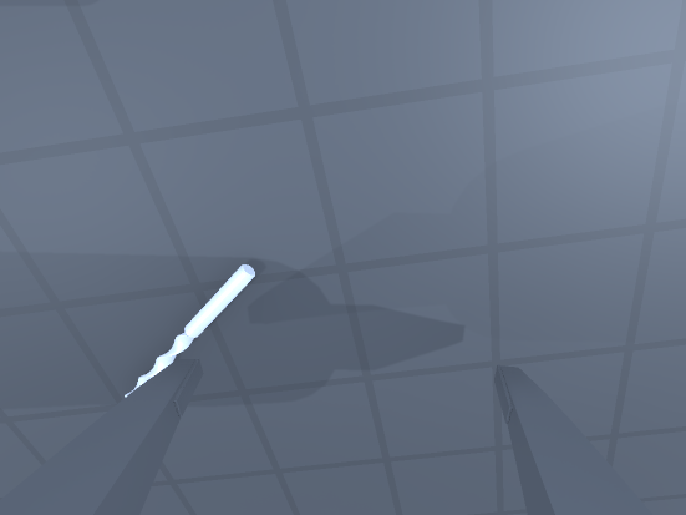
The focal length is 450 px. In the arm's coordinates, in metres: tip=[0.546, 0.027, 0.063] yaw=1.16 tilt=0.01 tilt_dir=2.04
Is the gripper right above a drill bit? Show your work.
Drill bit: pixel (202, 319)
Spot straight below the gripper: (353, 329)
Gap right in the image: about -0.050 m
Gap up in the image: about 0.008 m
Image right, in the arm's axes = (cos(yaw), sin(yaw)) = (cos(1.16), sin(1.16)) = (0.399, 0.917)
Image up, in the arm's axes = (-sin(yaw), cos(yaw)) = (-0.917, 0.399)
Move = gap right * image right + gap up * image up = -0.050 * (0.399, 0.917) + 0.008 * (-0.917, 0.399) = (-0.027, -0.043) m
Goal = tip + move = (0.546, 0.027) + (-0.027, -0.043) = (0.519, -0.016) m
Distance to move = sqrt((-0.027)^2 + (-0.043)^2) = 0.051 m
Lined up (within 0.02 m)? 0.051 >= 0.02, so no
